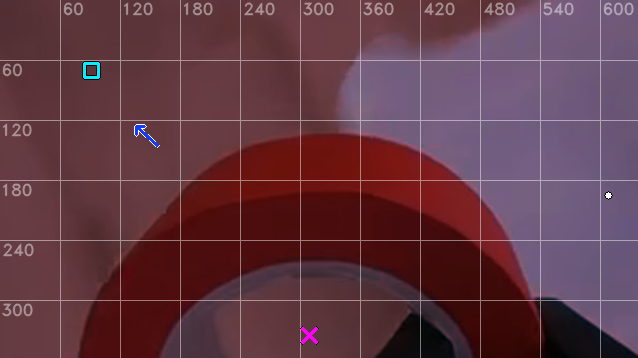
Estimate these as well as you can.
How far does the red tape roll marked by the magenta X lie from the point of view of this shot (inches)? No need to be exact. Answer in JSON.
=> {"estimate_in": 12}
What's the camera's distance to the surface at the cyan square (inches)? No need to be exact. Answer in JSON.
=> {"estimate_in": 14}
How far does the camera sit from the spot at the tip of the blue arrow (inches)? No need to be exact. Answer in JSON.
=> {"estimate_in": 13}
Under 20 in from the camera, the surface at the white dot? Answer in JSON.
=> {"estimate": true}
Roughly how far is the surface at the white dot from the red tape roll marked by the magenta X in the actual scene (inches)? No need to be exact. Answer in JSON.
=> {"estimate_in": 6}
